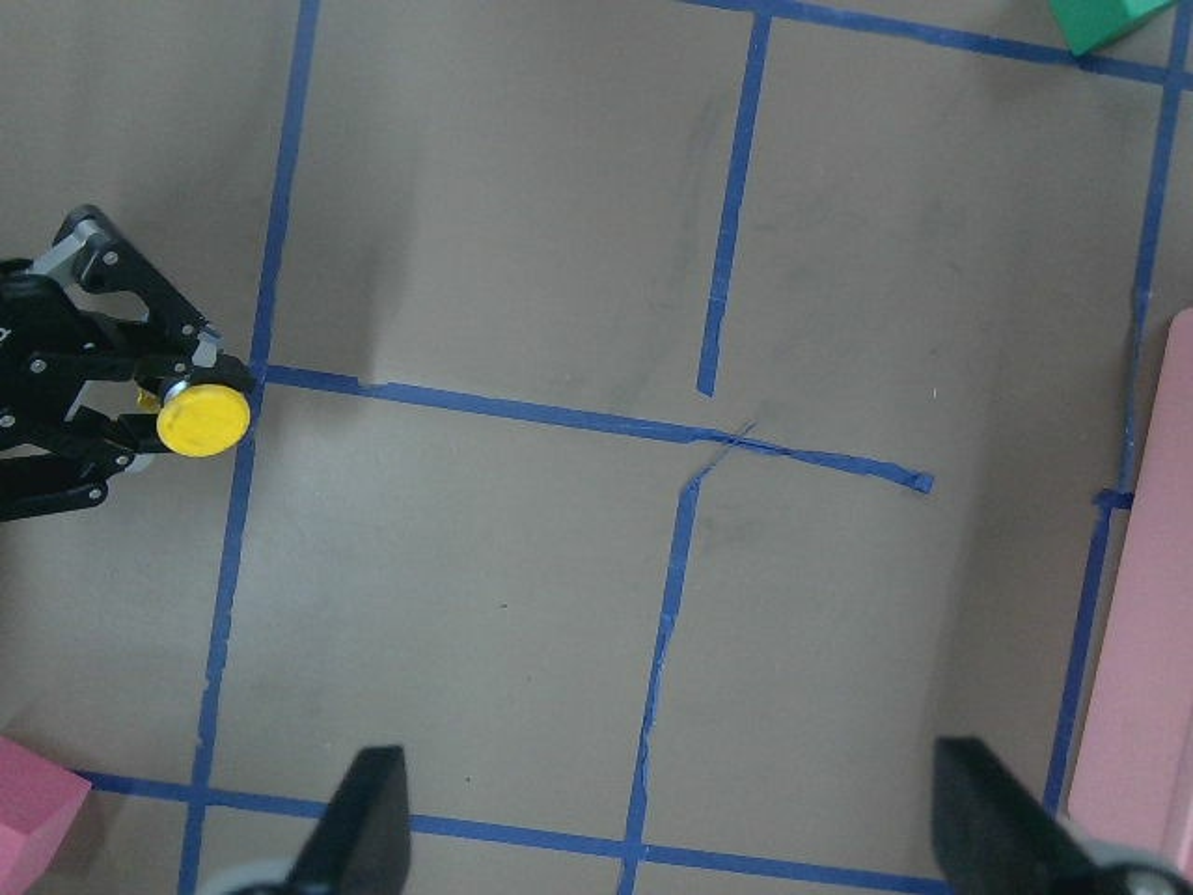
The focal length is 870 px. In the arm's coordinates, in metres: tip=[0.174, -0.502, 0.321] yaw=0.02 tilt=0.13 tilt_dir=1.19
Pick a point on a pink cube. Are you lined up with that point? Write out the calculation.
Pink cube: pixel (43, 797)
Spot straight below the gripper: (599, 563)
Offset right in the picture ≈ -0.291 m
Offset up in the picture ≈ -0.110 m
Picture right, in the arm's axes = (cos(yaw), sin(yaw)) = (cos(0.02), sin(0.02)) = (1.000, 0.020)
Picture up, in the arm's axes = (-sin(yaw), cos(yaw)) = (-0.020, 1.000)
Move = offset right × picture right + offset up × picture up = -0.291 × (1.000, 0.020) + (-0.110) × (-0.020, 1.000) = (-0.289, -0.116) m
Goal = tip + move = (0.174, -0.502) + (-0.289, -0.116) = (-0.115, -0.618) m
Distance to move = √((-0.289)² + (-0.116)²) = 0.311 m
Lined up (within 0.02 m)? 0.311 ≥ 0.02, so no
